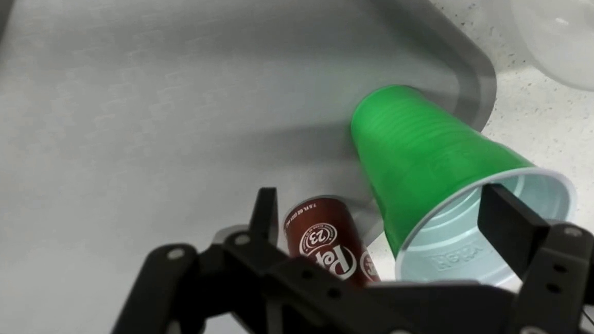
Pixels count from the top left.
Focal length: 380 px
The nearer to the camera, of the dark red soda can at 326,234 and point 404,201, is point 404,201.
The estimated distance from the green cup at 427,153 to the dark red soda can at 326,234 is 4.3 inches.
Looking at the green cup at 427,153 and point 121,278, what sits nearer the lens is the green cup at 427,153.
